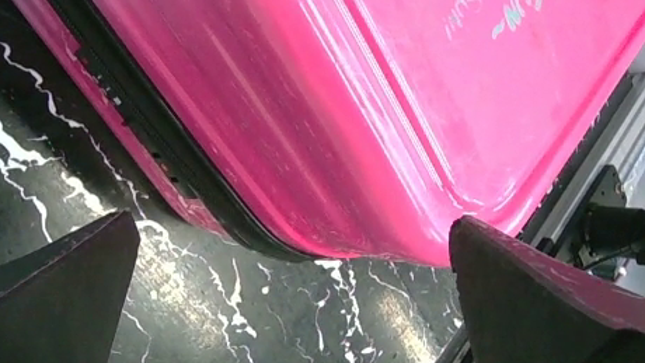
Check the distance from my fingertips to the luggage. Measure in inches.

~2.7 inches

